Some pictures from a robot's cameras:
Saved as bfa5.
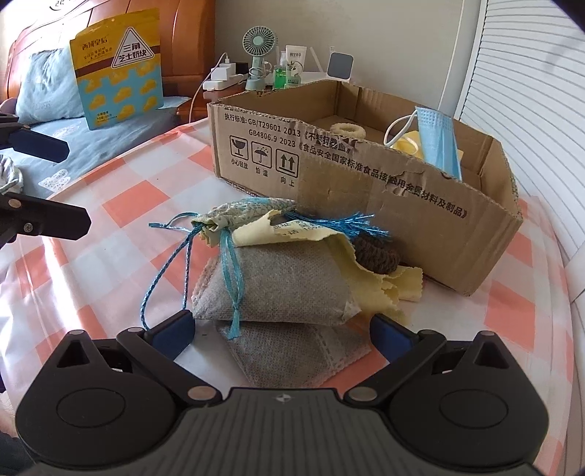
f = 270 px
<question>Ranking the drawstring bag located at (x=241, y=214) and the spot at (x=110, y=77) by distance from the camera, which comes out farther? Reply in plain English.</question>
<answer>Of the drawstring bag located at (x=241, y=214) and the spot at (x=110, y=77), the one sitting further away is the spot at (x=110, y=77).</answer>
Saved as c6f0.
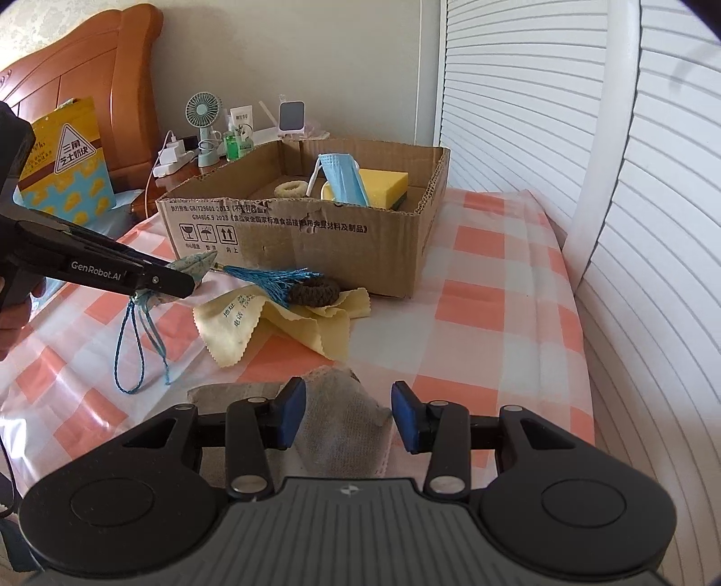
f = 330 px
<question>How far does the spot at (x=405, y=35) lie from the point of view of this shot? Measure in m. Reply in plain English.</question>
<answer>The depth of the spot at (x=405, y=35) is 0.744 metres.</answer>
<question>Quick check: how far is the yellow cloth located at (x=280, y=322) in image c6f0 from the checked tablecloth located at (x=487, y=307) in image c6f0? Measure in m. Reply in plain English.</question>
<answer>The real-world distance between the yellow cloth located at (x=280, y=322) in image c6f0 and the checked tablecloth located at (x=487, y=307) in image c6f0 is approximately 0.165 metres.</answer>
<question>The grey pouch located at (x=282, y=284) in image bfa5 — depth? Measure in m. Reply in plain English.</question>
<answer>The grey pouch located at (x=282, y=284) in image bfa5 sits 0.122 metres from the camera.</answer>
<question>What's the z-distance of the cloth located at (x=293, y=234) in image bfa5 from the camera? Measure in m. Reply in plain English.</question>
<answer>Measured from the camera, the cloth located at (x=293, y=234) in image bfa5 is 0.126 metres away.</answer>
